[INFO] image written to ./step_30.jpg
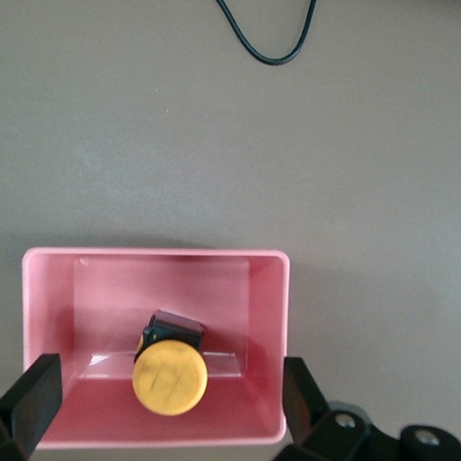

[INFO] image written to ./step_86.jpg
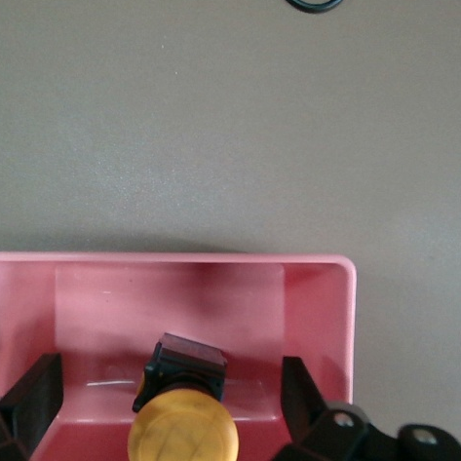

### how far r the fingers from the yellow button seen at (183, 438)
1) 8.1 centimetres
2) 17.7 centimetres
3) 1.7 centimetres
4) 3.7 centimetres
4)

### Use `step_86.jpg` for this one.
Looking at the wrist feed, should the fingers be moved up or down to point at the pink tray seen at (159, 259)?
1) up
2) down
1)

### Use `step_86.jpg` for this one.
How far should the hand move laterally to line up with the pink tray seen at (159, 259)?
left: 0.6 centimetres

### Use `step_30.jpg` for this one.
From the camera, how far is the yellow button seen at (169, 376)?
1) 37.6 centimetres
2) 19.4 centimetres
2)

